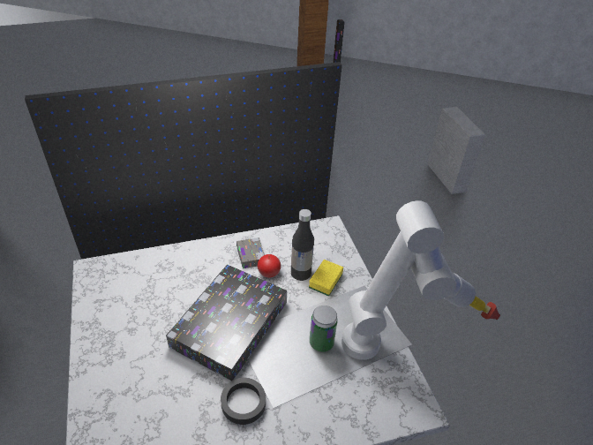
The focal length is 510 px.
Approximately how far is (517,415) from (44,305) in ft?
6.868

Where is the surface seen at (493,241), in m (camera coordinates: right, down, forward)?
(1.053, 0.101, 2.770)

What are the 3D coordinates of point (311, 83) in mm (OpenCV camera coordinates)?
(44, -400, 1467)

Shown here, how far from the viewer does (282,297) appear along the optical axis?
1.339 metres

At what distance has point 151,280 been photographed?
1428mm

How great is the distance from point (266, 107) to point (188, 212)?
0.438 m

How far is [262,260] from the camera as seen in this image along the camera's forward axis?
4.674ft

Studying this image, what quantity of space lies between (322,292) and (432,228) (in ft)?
1.648

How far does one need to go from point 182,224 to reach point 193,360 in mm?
561

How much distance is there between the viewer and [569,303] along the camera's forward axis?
247.7cm

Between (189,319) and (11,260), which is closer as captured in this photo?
(189,319)

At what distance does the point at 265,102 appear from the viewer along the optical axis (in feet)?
4.803

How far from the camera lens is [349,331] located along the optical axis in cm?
128.7

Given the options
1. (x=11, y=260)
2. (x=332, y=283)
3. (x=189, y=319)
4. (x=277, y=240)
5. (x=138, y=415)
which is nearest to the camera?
(x=138, y=415)

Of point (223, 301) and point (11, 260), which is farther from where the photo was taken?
point (11, 260)

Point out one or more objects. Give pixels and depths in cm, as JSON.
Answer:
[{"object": "sponge", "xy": [326, 277], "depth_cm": 142.3}, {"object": "box", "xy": [228, 321], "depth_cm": 127.1}]

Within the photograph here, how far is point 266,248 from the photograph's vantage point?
60.67 inches

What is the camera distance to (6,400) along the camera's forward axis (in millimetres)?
1974
